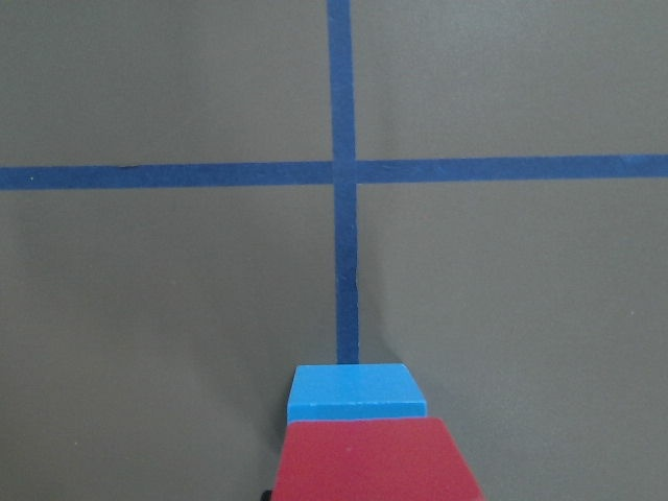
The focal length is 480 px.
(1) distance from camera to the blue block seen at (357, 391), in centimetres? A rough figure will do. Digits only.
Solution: 18
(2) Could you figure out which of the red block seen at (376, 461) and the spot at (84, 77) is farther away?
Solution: spot at (84, 77)
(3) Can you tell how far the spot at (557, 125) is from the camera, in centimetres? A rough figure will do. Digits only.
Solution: 21
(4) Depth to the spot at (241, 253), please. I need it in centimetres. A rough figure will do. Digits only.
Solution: 21
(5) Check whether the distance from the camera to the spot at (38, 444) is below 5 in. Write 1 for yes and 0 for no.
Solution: 0
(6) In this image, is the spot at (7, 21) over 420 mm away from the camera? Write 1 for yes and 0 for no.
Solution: 0
